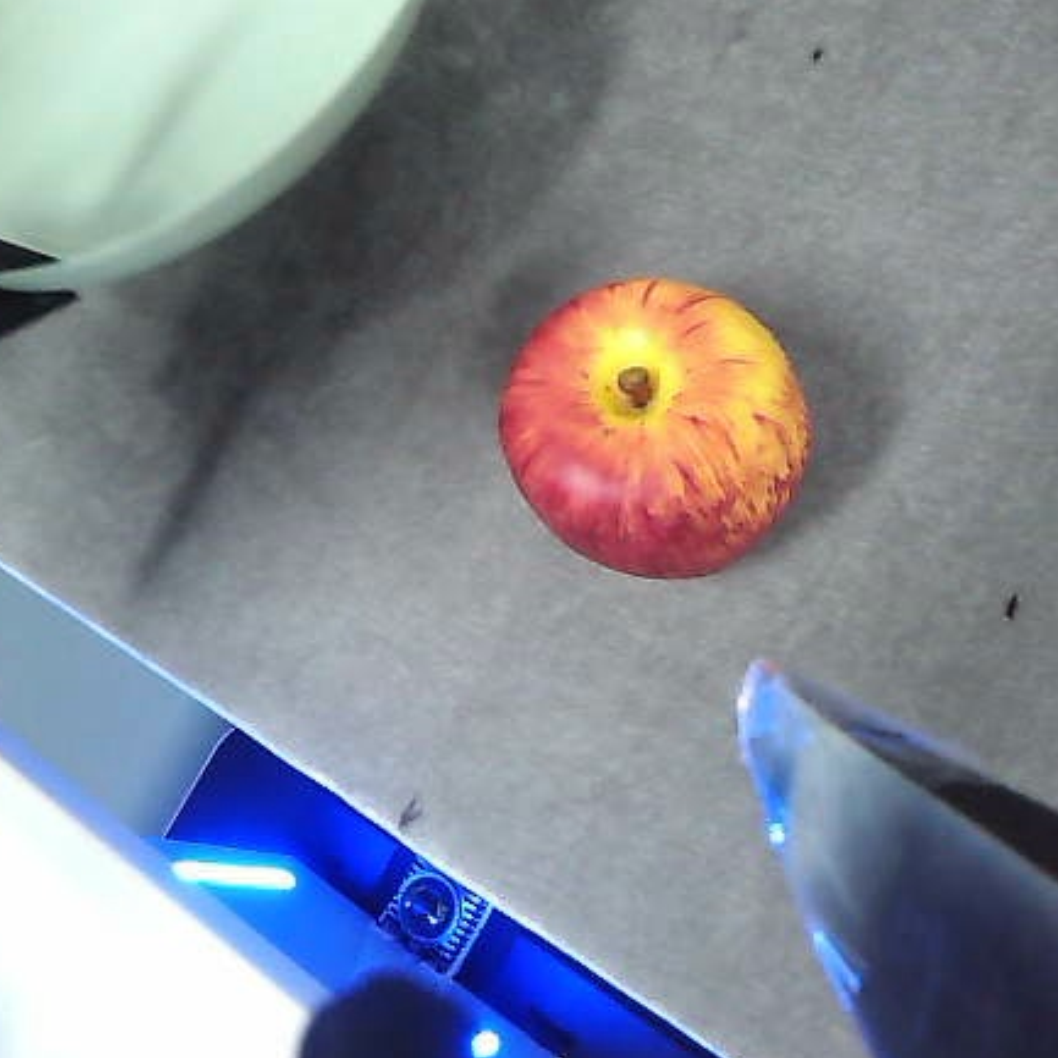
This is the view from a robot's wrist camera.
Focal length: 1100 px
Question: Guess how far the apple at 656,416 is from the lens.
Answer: 0.251 meters

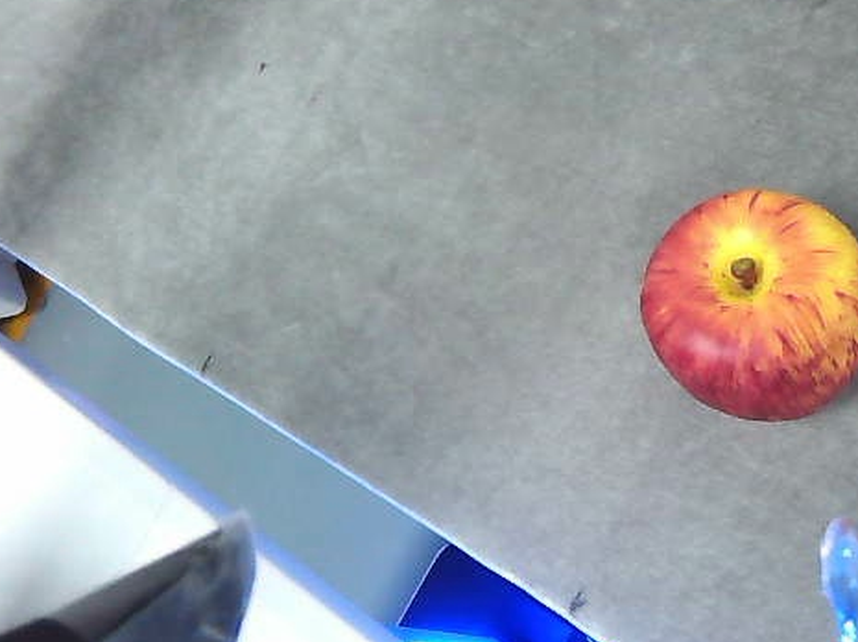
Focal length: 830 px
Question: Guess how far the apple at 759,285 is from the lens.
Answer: 0.251 meters

